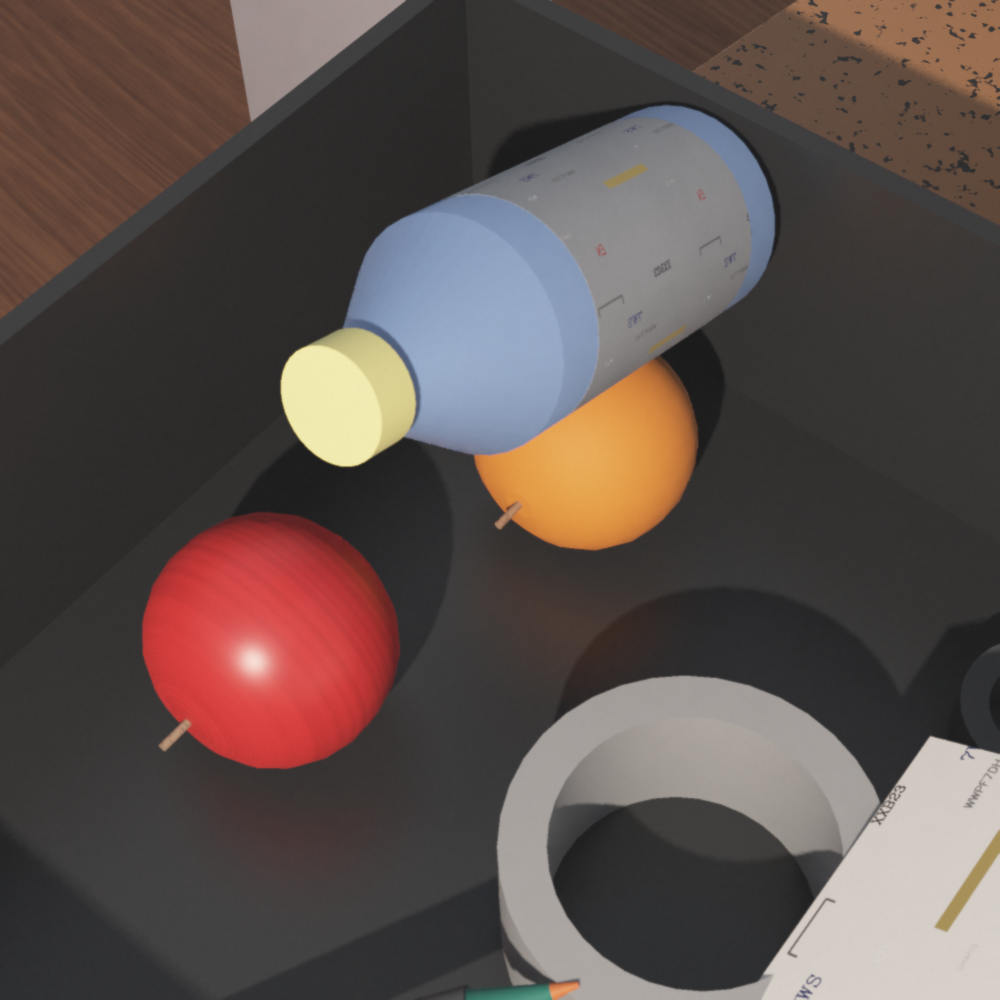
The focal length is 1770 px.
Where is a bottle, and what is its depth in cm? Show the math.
Location: (536, 290)
Edges: (458, 193), (593, 398)
Apparent size = √((593 - 458)² + (398 - 193)²) = 245 px
True size ≈ 6.3 cm
Depth = focal length × true size / apparent size = 1770 × 6.3 / 245 = 45.5 cm
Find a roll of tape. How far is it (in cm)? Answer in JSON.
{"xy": [664, 759], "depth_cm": 49.5}
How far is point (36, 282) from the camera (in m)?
1.878
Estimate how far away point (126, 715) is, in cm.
53.3
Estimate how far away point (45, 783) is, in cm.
52.0
